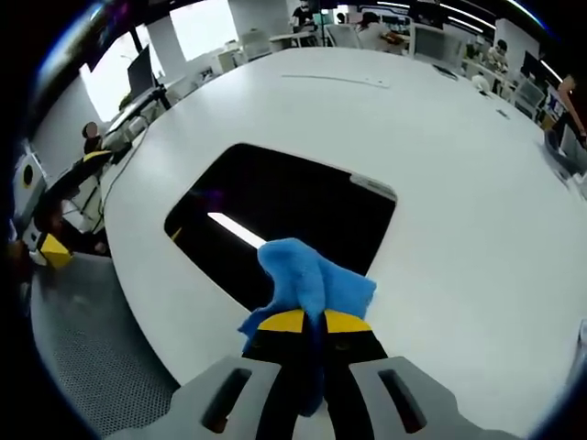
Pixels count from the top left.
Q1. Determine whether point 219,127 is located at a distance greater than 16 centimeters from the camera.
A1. yes

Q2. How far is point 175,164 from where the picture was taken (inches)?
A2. That's 10.6 inches.

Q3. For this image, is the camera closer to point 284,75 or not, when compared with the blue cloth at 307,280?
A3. no

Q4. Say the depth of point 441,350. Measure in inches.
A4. Looks like 3.9 inches.

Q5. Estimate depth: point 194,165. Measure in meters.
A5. Approximately 0.254 meters.

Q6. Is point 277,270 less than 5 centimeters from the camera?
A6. no

